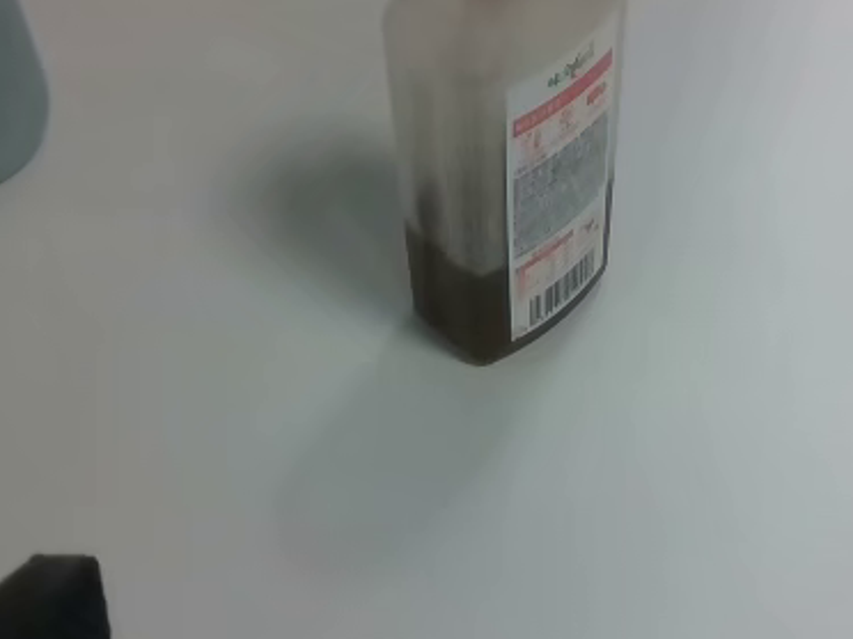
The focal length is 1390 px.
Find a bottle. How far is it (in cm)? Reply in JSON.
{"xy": [501, 117], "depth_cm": 33.9}
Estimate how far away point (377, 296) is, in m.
0.439
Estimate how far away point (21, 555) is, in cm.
38.0
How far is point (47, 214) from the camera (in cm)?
45.6
